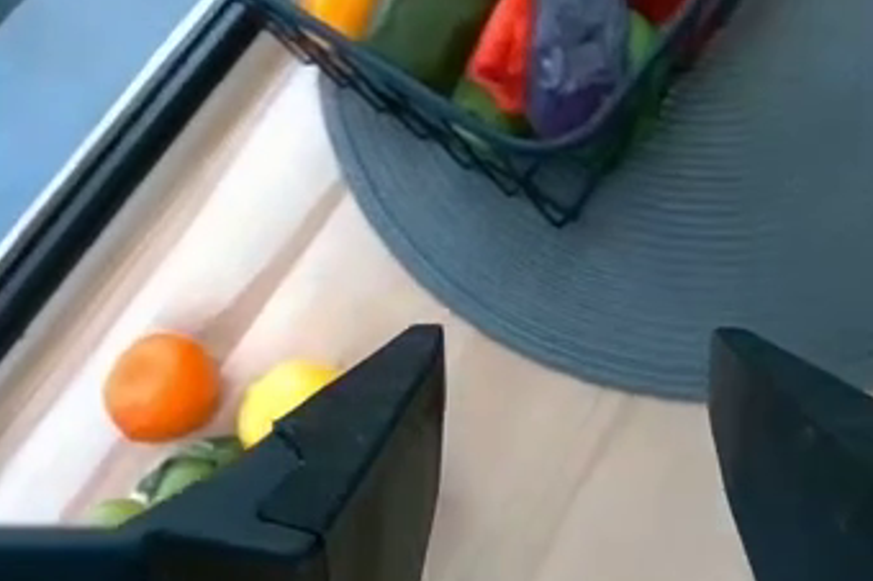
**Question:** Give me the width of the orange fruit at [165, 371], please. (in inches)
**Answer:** That'd be about 1.7 in.

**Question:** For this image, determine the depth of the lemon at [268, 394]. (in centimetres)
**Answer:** Somewhere near 30.3 cm.

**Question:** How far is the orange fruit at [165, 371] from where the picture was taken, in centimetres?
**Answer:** I'd estimate 32.8 cm.

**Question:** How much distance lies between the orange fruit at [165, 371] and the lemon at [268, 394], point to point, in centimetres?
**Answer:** Straight line: 5.4 cm.

